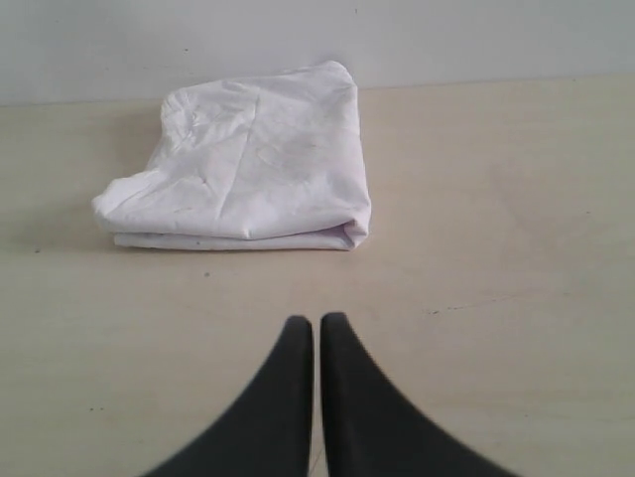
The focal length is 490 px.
The range from the camera to point 441,198 is 444 millimeters.
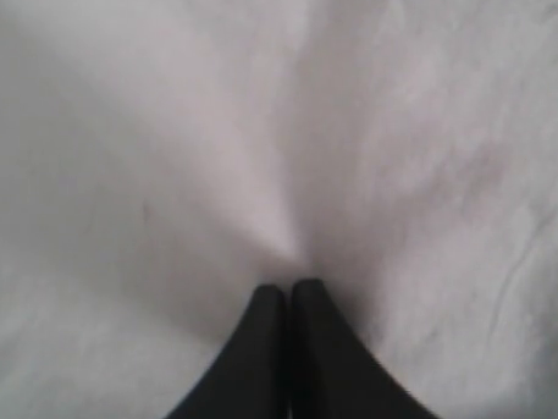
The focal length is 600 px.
The range from the camera to point 264,340 is 95 millimeters.
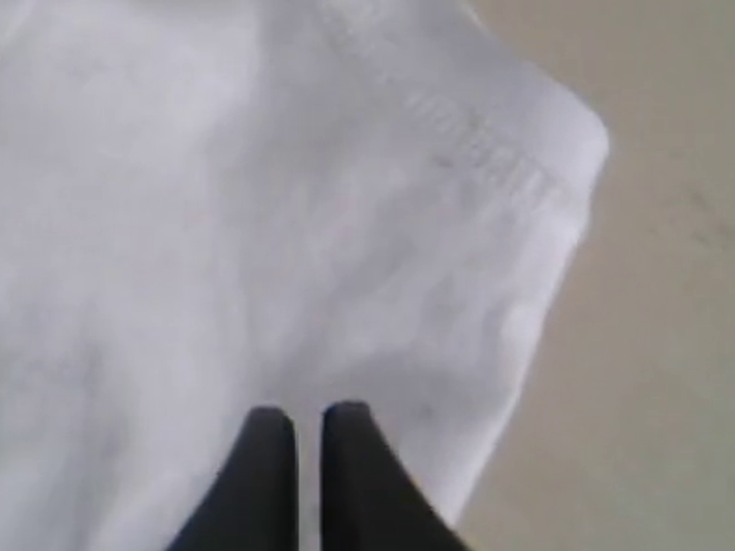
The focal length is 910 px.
The range from the camera to point 539,39 is 225 millimeters.
